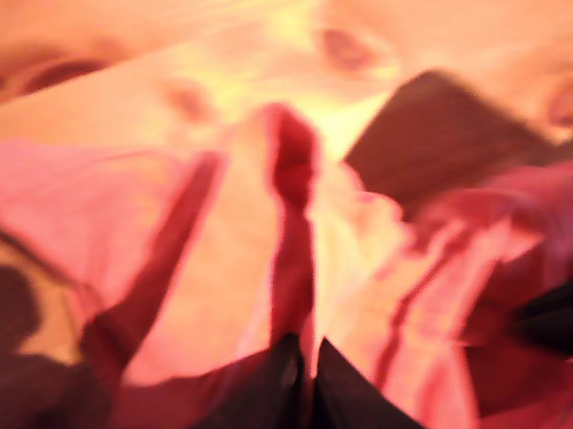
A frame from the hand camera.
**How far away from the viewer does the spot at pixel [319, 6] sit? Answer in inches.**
8.8

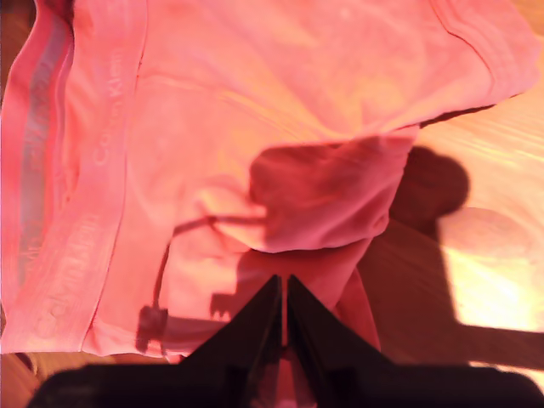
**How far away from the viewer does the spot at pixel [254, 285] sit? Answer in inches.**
6.8

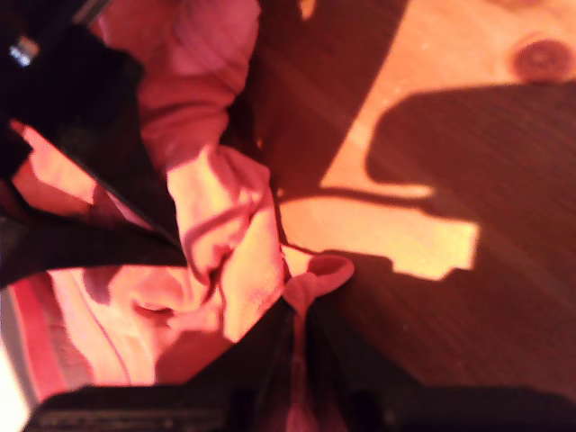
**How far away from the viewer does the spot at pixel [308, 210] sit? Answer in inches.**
6.0

